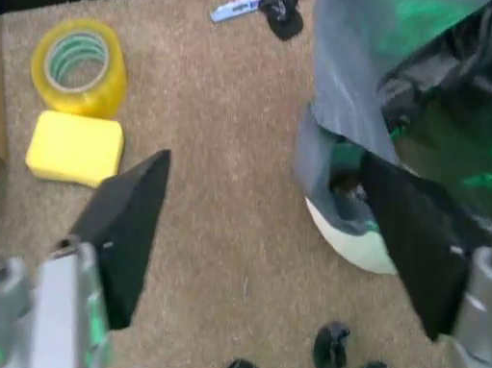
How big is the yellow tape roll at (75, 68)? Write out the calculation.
Real size: about 12.4 cm
Endpoints: (31, 68), (124, 68)
Size in pixels = 124 - 31 = 93 px
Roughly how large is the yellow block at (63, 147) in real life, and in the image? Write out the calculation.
Real size: about 11.4 cm
Endpoints: (31, 142), (119, 156)
Size in pixels = sqrt((119 - 31)^2 + (156 - 142)^2) = 89 px
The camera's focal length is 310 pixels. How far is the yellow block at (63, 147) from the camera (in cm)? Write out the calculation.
Depth = focal length * real size / size in pixels = 310 * 11.4 / 89 = 39.7 cm
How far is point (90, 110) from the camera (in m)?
0.43
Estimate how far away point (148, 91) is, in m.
0.48
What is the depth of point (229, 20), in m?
0.54
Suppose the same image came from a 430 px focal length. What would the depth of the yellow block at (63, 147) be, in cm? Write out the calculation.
Depth = focal length * real size / size in pixels = 430 * 11.4 / 89 = 55.1 cm
